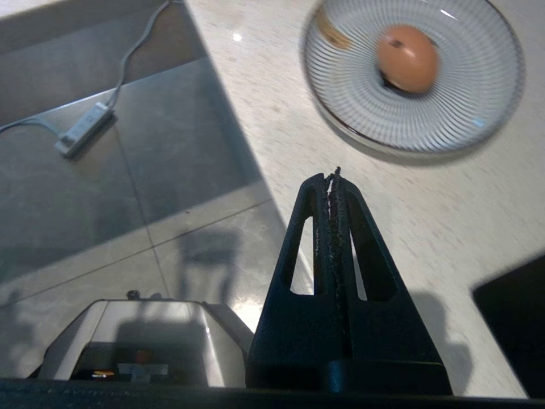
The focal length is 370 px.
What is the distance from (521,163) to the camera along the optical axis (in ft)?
0.93

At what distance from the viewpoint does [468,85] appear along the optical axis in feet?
0.98

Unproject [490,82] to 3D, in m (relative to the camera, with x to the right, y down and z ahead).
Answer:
(0.184, -0.102, 0.296)

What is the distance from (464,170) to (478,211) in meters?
0.04

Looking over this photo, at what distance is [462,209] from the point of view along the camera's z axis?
273 millimetres

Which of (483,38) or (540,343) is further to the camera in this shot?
(483,38)

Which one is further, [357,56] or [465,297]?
[357,56]

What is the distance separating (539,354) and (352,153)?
195 mm

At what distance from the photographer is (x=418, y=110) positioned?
292mm

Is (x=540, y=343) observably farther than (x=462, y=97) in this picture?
No

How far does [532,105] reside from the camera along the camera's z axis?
29.9 cm

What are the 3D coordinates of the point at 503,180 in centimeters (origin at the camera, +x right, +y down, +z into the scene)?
(18.4, -1.9, 27.9)

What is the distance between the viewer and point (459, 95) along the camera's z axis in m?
0.29

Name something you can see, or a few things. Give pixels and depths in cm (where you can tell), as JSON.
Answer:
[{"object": "egg", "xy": [407, 58], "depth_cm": 29.0}, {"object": "power strip", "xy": [83, 122]}, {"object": "striped plate", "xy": [472, 108], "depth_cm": 29.0}]

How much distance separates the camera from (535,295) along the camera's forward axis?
250 millimetres

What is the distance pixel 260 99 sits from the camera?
31.1 cm

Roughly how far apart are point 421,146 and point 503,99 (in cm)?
8.6

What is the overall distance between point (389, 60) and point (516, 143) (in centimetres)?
12.6
